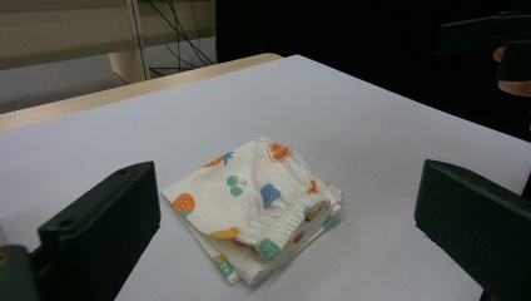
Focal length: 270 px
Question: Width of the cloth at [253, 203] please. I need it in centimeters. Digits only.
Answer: 13.9

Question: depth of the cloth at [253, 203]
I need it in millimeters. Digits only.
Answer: 273

